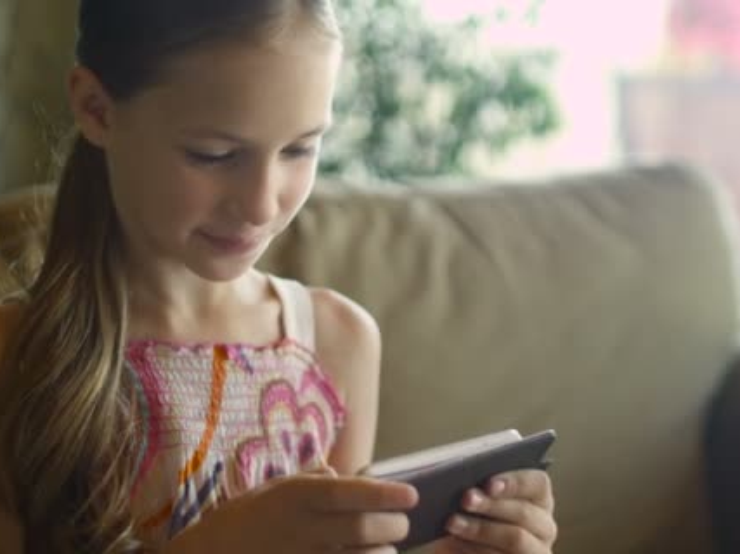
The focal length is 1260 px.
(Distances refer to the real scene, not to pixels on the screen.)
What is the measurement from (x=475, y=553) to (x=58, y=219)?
1.55 feet

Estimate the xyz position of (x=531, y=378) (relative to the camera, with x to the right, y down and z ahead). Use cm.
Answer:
(20, 13, 156)

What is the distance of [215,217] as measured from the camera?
102cm

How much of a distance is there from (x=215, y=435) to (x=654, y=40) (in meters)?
1.81

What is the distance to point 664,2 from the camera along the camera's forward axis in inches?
103

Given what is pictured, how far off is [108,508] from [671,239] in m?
0.93

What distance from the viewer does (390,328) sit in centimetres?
148

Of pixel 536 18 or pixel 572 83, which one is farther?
pixel 572 83

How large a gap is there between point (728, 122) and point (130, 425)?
6.11ft

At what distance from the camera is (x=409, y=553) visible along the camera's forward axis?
4.77ft

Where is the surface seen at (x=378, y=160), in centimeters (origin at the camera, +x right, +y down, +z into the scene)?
(2, -22, 239)

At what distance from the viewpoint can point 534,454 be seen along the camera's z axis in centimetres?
99

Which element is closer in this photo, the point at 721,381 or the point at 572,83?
the point at 721,381

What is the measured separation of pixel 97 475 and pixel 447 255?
0.63 metres

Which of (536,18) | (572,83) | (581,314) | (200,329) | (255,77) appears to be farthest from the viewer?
(572,83)

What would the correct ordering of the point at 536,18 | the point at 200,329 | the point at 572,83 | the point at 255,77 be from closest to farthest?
the point at 255,77 < the point at 200,329 < the point at 536,18 < the point at 572,83

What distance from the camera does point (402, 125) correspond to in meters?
2.41

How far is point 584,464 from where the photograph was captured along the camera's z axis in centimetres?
158

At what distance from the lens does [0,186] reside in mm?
2558

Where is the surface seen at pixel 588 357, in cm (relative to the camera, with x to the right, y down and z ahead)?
(28, 10, 160)

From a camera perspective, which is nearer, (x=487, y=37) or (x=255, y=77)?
(x=255, y=77)

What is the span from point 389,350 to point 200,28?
587mm

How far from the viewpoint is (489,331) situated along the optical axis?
155 centimetres
